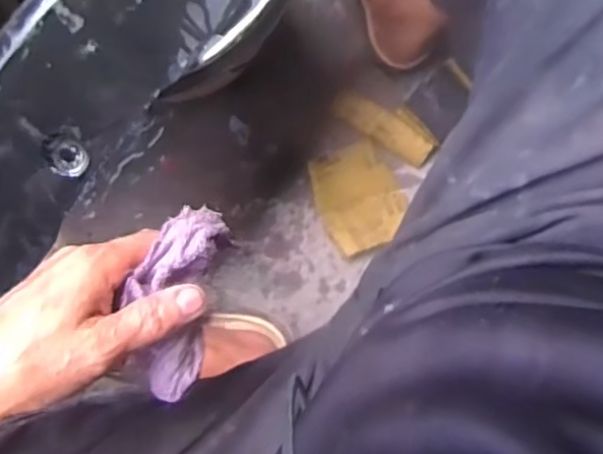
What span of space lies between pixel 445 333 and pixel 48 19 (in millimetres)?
325

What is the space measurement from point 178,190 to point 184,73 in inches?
15.22

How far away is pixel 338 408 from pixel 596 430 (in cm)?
18.9

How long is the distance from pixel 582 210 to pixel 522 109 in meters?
0.081

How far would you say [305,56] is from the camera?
81.7 cm

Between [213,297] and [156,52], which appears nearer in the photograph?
[156,52]

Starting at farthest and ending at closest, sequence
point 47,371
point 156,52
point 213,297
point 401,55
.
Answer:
point 213,297
point 401,55
point 156,52
point 47,371

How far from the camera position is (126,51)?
1.507ft

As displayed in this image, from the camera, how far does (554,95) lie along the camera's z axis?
0.456 m

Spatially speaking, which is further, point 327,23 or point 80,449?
point 327,23

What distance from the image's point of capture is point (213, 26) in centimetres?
47.1

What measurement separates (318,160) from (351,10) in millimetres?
194

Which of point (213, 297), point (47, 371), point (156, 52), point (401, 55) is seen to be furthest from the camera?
point (213, 297)

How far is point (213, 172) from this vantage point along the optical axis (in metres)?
0.849

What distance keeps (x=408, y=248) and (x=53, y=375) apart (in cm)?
30.5

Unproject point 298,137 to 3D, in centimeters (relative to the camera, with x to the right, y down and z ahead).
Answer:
(-0.4, -11.4, 84.6)

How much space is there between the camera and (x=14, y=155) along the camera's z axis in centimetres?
46.4

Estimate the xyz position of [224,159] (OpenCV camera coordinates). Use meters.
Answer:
(-0.099, -0.087, 0.848)

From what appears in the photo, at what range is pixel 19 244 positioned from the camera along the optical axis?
483 mm

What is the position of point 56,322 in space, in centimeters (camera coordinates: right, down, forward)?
(-12.4, 4.8, 33.5)

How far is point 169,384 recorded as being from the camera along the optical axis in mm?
406

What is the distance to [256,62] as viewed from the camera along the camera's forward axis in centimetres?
81.6
